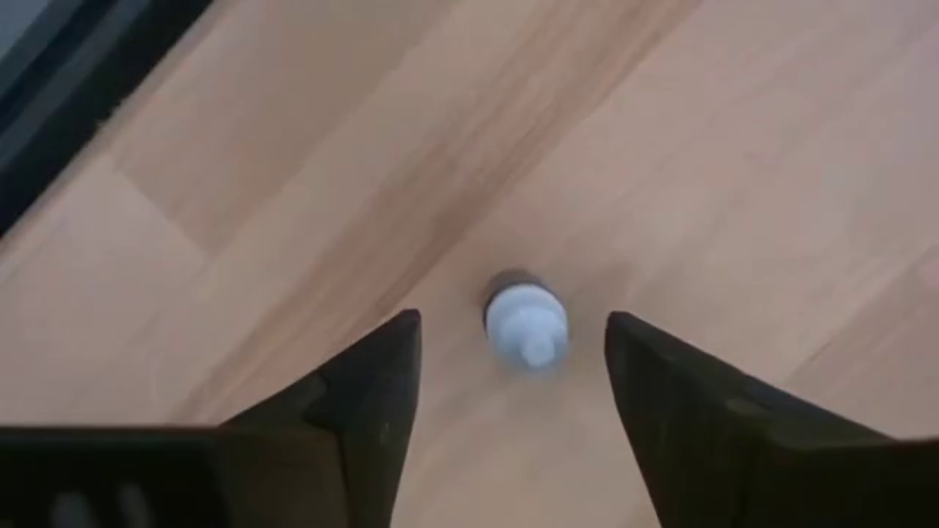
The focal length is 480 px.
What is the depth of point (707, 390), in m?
0.070
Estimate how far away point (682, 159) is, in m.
0.124
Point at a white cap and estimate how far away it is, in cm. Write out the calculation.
Position in the image: (523, 323)
Edge pixels: (486, 326), (567, 326)
Span in pixels = 567 - 486 = 81 px
Real span ≈ 1.8 cm
Depth = focal length × real span / span in pixels = 480 × 1.8 / 81 = 10.7 cm
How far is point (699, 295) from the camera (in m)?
0.127
